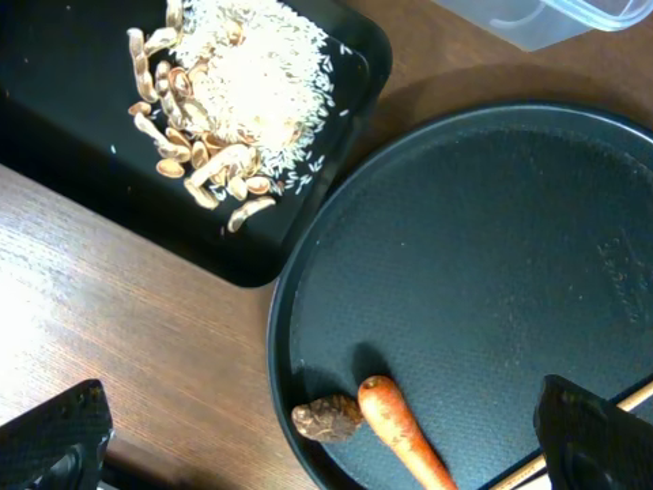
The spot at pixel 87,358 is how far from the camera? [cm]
The depth is 34 centimeters.
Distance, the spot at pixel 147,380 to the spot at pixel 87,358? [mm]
About 49 millimeters, straight-line.
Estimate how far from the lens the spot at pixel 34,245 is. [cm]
33 centimeters.
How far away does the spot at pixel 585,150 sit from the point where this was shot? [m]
The depth is 0.32 meters.
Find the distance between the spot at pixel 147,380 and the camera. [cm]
Close to 35 centimeters.
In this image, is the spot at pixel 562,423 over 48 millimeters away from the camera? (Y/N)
Y
